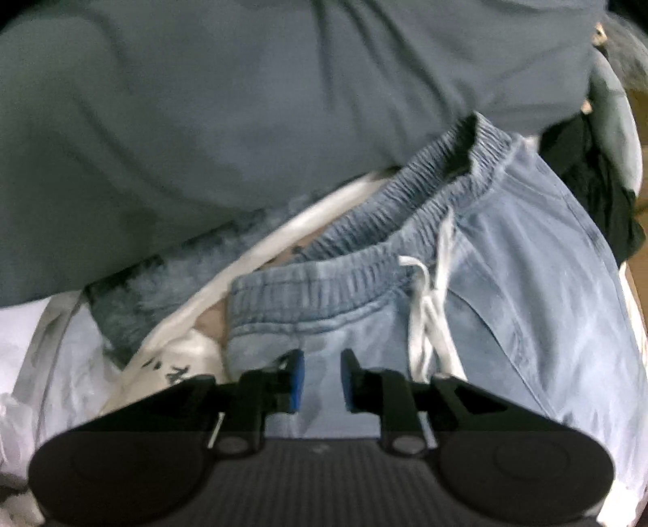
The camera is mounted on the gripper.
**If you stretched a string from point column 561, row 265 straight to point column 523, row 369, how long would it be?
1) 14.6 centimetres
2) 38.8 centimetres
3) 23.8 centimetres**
1)

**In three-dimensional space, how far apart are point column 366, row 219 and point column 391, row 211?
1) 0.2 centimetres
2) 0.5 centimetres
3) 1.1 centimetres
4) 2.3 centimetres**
4)

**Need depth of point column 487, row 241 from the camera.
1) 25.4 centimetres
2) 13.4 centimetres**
1)

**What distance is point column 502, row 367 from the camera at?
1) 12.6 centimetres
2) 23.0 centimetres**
2)

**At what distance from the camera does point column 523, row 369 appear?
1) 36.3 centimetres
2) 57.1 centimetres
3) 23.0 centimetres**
3)

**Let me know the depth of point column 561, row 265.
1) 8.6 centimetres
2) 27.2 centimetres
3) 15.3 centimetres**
2)

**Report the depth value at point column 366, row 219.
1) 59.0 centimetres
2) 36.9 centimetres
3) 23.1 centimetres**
3)

